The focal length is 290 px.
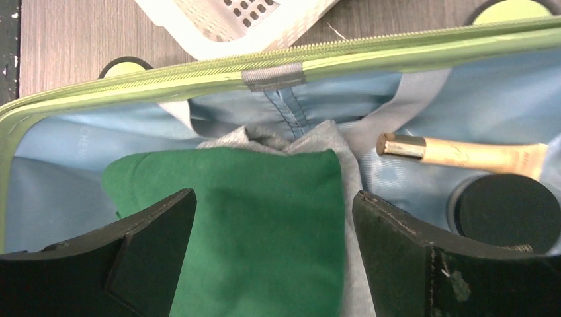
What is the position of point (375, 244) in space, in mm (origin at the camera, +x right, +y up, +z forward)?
(39, -33, 114)

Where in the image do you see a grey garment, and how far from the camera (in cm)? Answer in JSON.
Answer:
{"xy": [324, 135], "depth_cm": 18.7}

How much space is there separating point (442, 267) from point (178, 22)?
7.32 inches

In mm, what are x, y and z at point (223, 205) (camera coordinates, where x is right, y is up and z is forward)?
(-31, -26, 167)

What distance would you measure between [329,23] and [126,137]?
203 millimetres

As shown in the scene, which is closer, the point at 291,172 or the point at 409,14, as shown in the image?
the point at 291,172

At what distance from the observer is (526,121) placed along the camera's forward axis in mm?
182

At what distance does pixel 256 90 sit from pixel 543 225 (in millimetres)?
208

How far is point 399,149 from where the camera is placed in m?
0.20

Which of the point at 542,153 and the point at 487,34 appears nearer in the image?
the point at 487,34

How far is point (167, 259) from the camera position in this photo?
11.3 cm

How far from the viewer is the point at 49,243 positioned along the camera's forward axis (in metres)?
0.22

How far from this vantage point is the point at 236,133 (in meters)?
0.18

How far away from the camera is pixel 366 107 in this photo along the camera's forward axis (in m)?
0.19

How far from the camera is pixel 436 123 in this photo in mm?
197

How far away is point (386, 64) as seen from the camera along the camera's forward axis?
0.14 m

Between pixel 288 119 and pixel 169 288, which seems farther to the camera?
pixel 288 119

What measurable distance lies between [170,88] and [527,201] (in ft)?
0.79

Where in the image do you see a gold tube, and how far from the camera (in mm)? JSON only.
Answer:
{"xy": [463, 154], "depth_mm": 200}

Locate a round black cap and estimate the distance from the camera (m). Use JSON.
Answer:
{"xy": [505, 211], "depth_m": 0.194}
